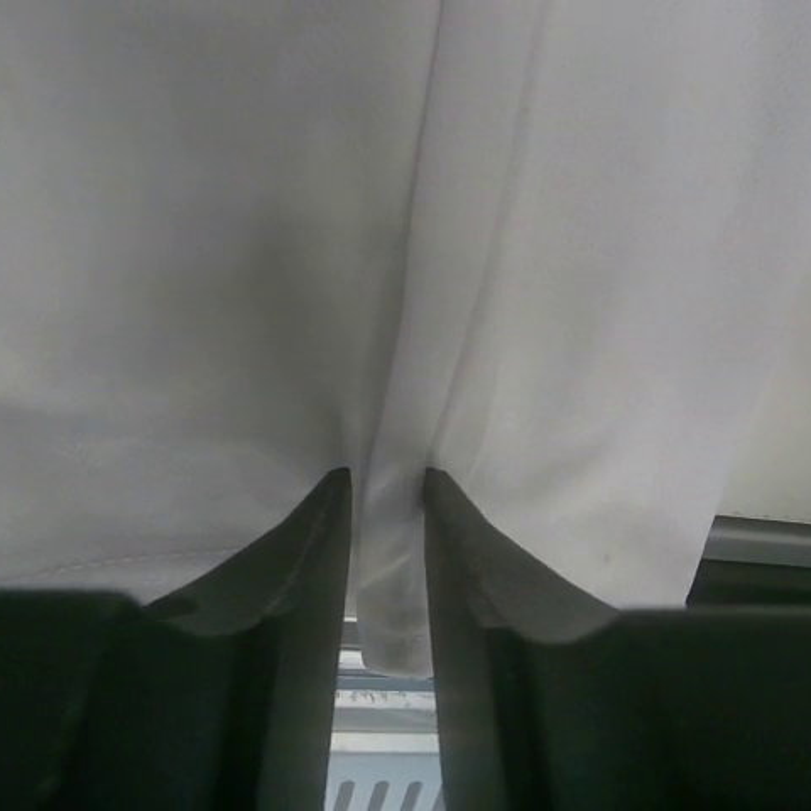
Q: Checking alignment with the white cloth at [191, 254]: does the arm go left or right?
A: left
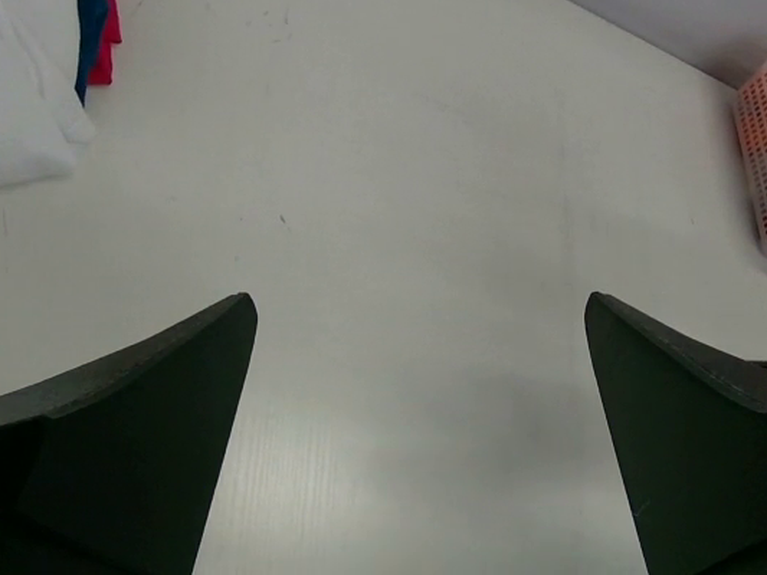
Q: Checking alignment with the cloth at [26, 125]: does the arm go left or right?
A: left
